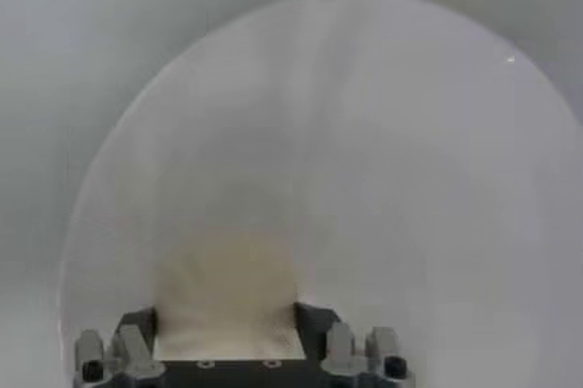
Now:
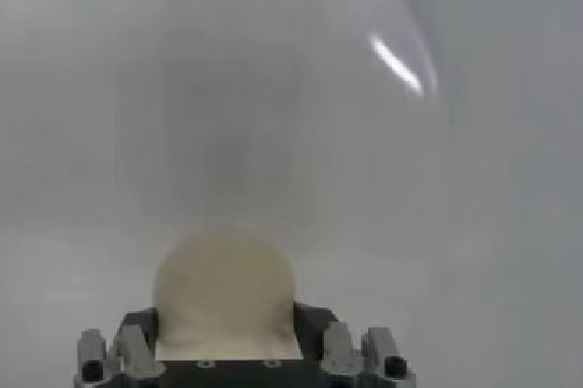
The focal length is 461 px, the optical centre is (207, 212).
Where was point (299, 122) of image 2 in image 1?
[460, 238]
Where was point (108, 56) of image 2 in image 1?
[281, 174]
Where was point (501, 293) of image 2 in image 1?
out of view
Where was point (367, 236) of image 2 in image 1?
[526, 357]
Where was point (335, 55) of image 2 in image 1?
[503, 173]
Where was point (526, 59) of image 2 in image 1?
out of view
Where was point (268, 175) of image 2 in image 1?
[427, 291]
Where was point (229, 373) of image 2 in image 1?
on the gripper
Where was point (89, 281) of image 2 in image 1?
out of view
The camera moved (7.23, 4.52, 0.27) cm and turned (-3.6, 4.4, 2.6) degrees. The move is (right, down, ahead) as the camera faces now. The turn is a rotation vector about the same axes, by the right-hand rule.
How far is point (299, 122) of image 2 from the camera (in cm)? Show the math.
Same point in image 1: (460, 238)
Lens distortion: small
Without the rotation = (460, 238) rotated by (3.6, -4.4, -2.6) degrees = (416, 198)
Disparity in x = 416 − 299 = 117 px
Pixels from centre = 416 − 207 = 209 px
Depth = (focal length × move right − pixels from centre × move ahead) / disparity = (461 × 7.23 − 209 × 0.27) / 117 = (3333.03 − 56.43) / 117 = 3276.6 / 117 = 28.0 cm
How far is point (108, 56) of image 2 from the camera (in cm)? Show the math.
Same point in image 1: (281, 174)
Lens distortion: small
Without the rotation = (281, 174) rotated by (3.6, -4.4, -2.6) degrees = (243, 143)
Disparity in x = 243 − 108 = 135 px
Pixels from centre = 243 − 207 = 36 px
Depth = (focal length × move right − pixels from centre × move ahead) / disparity = (461 × 7.23 − 36 × 0.27) / 135 = (3333.03 − 9.72) / 135 = 3323.31 / 135 = 24.6 cm
